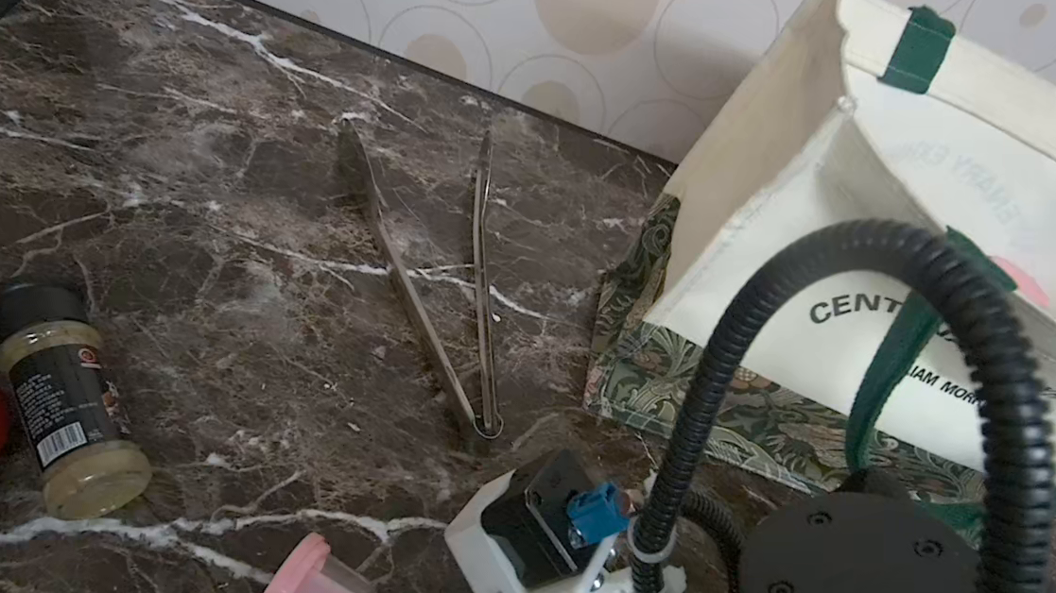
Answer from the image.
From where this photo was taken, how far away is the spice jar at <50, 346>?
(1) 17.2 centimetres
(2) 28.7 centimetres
2

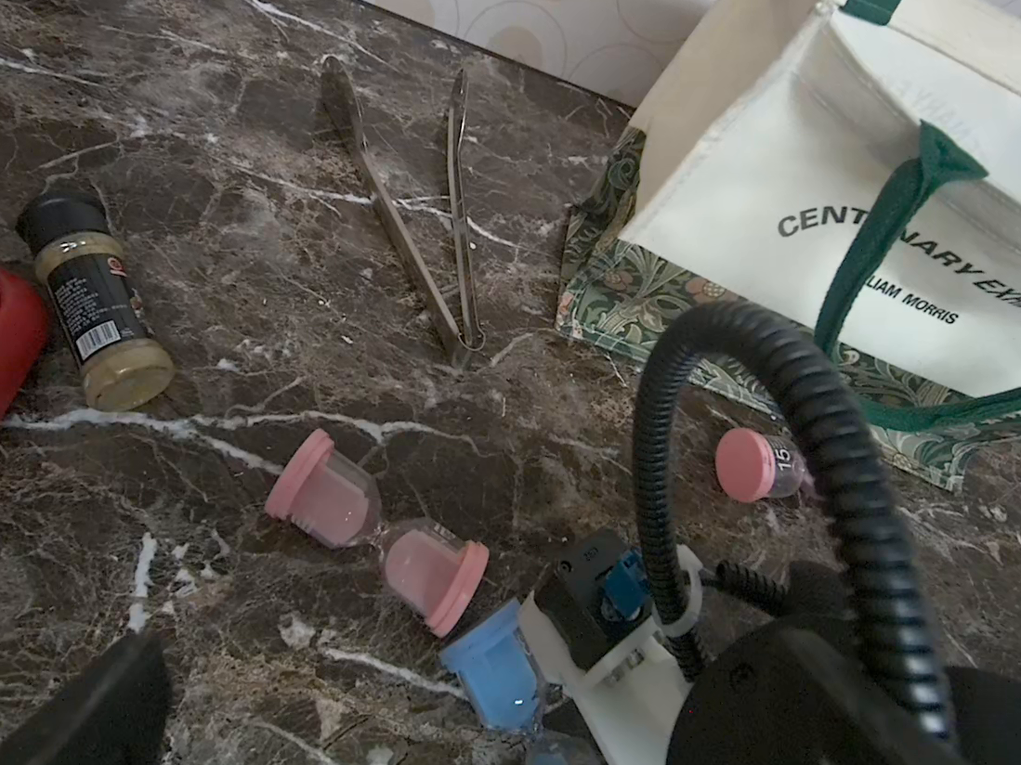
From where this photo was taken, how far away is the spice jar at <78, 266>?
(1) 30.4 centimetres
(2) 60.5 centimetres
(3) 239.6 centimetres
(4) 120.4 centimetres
1

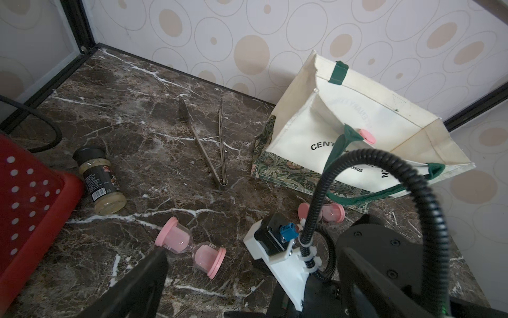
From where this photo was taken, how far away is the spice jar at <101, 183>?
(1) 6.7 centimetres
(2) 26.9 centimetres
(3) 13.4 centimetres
2

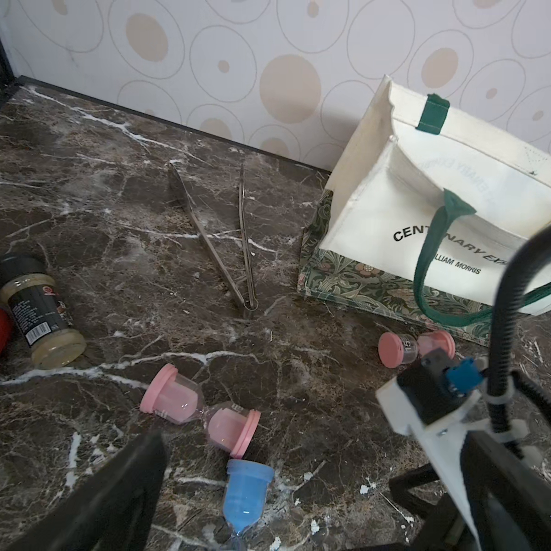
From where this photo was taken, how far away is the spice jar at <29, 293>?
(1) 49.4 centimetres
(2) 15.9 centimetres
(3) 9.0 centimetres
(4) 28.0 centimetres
4

